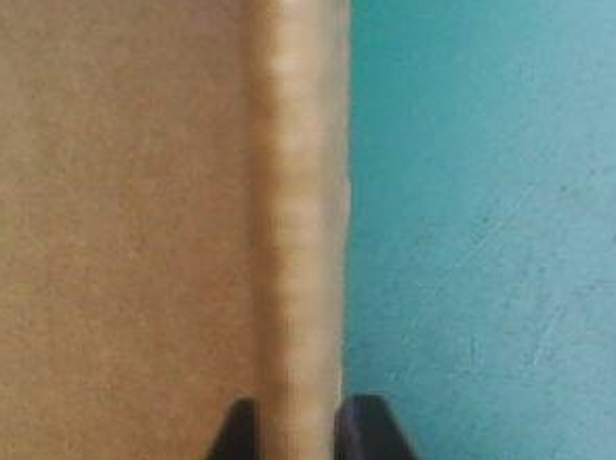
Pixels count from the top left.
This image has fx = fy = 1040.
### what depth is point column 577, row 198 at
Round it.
Approximately 42 cm

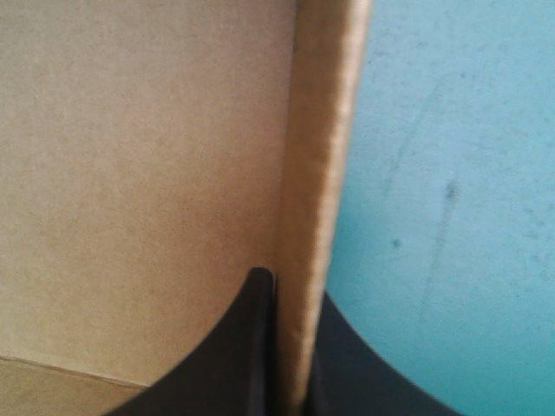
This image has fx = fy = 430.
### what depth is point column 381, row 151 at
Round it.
Approximately 22 cm

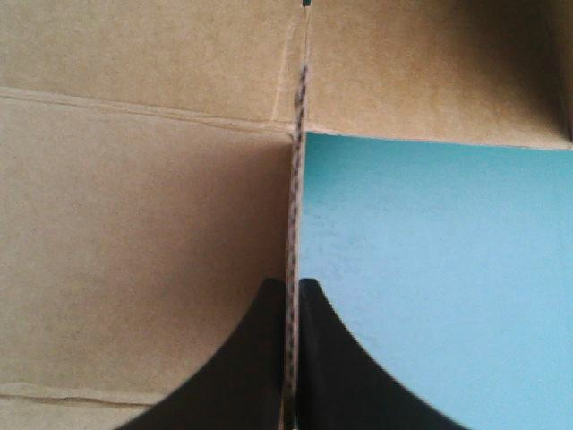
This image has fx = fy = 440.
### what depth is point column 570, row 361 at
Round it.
Approximately 30 cm

